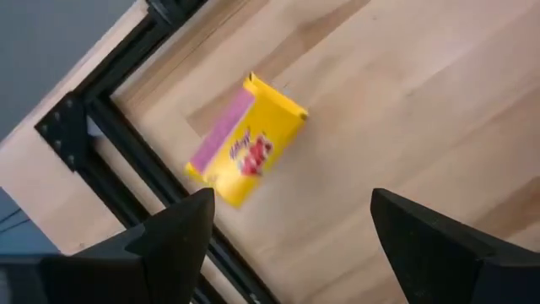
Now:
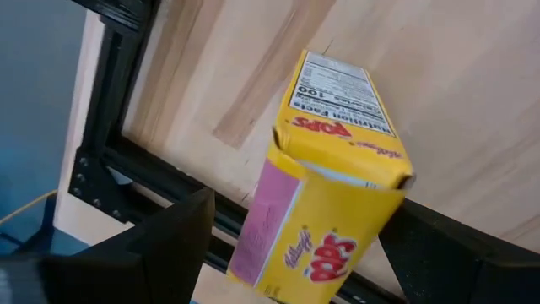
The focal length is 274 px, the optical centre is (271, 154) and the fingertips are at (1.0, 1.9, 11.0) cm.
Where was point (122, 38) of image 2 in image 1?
[155, 26]
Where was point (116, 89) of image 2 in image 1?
[130, 58]
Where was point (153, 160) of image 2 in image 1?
[127, 124]
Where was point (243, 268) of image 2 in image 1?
[202, 158]
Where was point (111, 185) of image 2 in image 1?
[82, 132]
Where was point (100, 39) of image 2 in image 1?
[137, 22]
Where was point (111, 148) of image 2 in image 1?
[100, 100]
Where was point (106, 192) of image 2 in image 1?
[72, 137]
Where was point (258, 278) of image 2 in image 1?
[208, 164]
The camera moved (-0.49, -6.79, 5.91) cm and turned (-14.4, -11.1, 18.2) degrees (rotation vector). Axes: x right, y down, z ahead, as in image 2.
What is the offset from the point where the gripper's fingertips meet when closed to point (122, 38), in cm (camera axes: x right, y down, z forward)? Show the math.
Match in image 1: (155, 26)
Lens distortion: small
Without the rotation = (155, 26) rotated by (14.4, 11.1, -18.2) degrees = (155, -15)
Disparity in y = -15 - 38 = -53 px
Pixels from centre = -15 - 154 = -169 px
Depth = (focal length · move down - pixels from centre · move ahead) / disparity = (274 · (-6.79) - (-169) · 5.91) / (-53) = (-1860.46 - (-998.79)) / (-53) = -861.67 / (-53) = 16.3 cm
Right of the camera = (x - centre x) · depth / focal length = (122 - 271) · 16.3 / 274 = -8.9 cm
Down from the camera = (y - centre y) · depth / focal length = (38 - 154) · 16.3 / 274 = -6.9 cm
Offset = (right, down, depth) - fingertips = (-8.9, -6.9, 16.3) - (1.0, 1.9, 11.0) = (-9.9, -8.8, 5.3) cm
Between the fingers? no
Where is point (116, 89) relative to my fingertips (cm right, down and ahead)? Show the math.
Match in image 1: (130, 58)
Lens distortion: small
Without the rotation = (130, 58) rotated by (14.4, 11.1, -18.2) degrees = (147, 30)
Disparity in y = 30 - 89 = -59 px
Pixels from centre = 30 - 154 = -124 px
Depth = (focal length · move down - pixels from centre · move ahead) / disparity = (274 · (-6.79) - (-124) · 5.91) / (-59) = (-1860.46 - (-732.84)) / (-59) = -1127.62 / (-59) = 19.1 cm
Right of the camera = (x - centre x) · depth / focal length = (116 - 271) · 19.1 / 274 = -10.8 cm
Down from the camera = (y - centre y) · depth / focal length = (89 - 154) · 19.1 / 274 = -4.5 cm
Offset = (right, down, depth) - fingertips = (-10.8, -4.5, 19.1) - (1.0, 1.9, 11.0) = (-11.8, -6.4, 8.1) cm
Between the fingers? no
